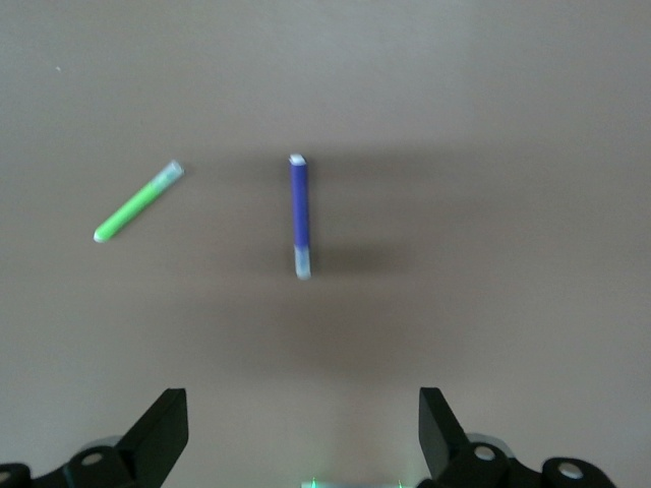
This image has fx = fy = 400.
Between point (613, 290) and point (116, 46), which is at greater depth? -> Point (613, 290).
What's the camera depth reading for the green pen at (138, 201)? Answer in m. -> ~0.415 meters.
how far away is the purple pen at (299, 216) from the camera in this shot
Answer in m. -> ~0.405 meters.
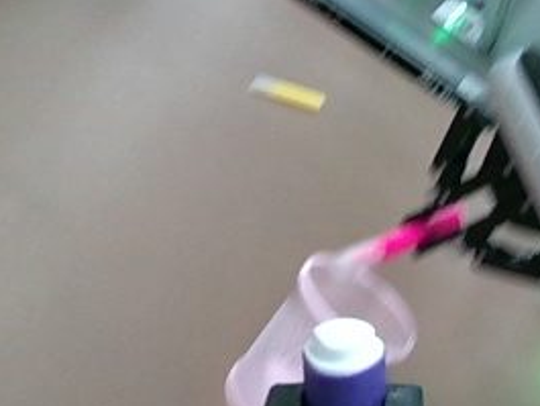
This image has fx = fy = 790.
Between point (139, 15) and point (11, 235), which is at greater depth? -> Point (139, 15).
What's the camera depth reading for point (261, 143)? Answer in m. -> ~0.936 meters.
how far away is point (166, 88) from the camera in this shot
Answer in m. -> ~0.903 meters.
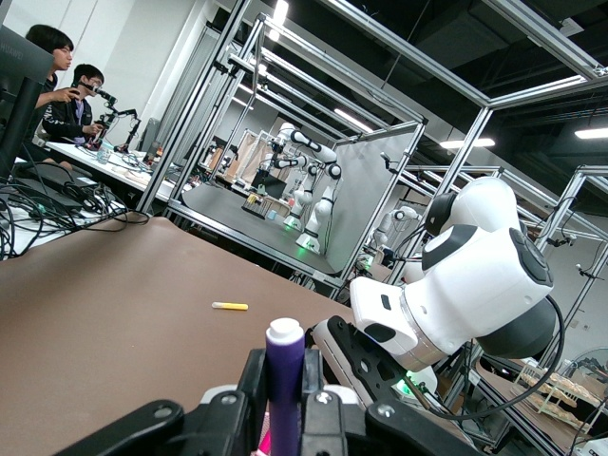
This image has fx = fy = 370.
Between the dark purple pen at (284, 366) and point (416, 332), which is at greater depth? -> Point (416, 332).
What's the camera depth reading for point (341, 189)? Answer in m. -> ~3.253 meters.
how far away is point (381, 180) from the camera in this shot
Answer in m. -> ~2.561 meters.
